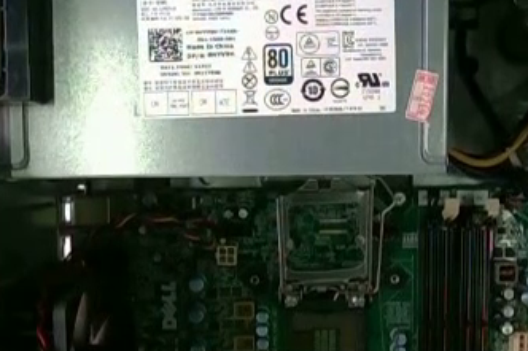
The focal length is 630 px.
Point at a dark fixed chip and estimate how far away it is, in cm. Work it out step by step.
Location: (320, 334)
Endpoints: (290, 332), (364, 332)
Apparent size = 364 - 290 = 74 px
Physical size ≈ 4.0 cm
Distance = focal length · physical size / apparent size = 630 · 4.0 / 74 = 34.1 cm
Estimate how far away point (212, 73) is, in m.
0.19
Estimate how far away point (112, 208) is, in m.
0.32
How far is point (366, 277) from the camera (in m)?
0.34
